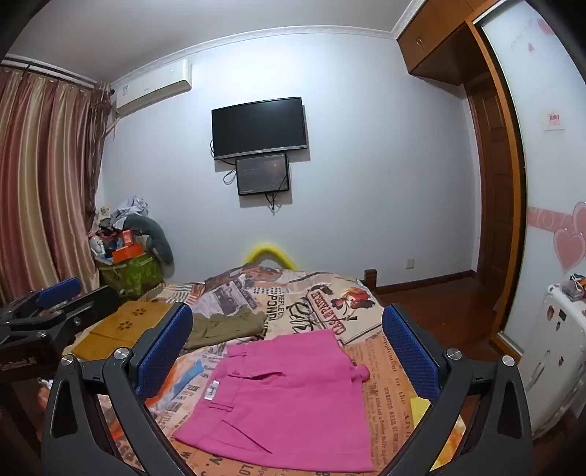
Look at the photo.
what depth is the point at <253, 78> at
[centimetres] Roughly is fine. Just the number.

153

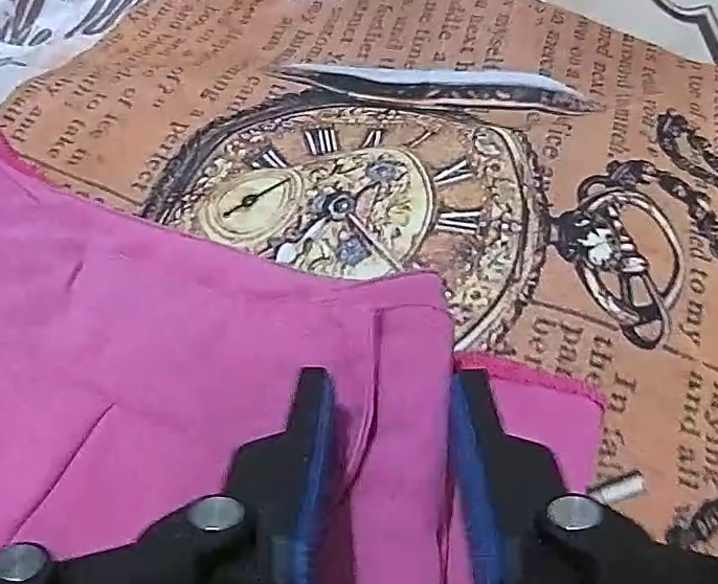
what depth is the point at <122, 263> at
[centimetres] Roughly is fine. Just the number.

17

